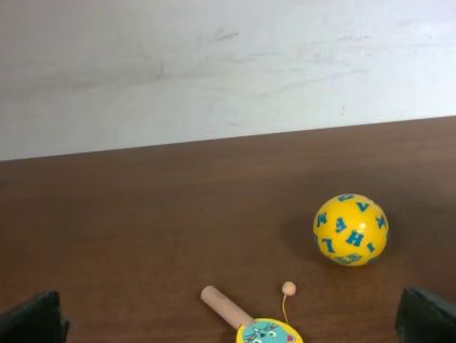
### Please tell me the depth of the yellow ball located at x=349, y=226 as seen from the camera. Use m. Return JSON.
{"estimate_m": 0.314}

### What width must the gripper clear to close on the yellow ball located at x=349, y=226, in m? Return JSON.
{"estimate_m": 0.067}

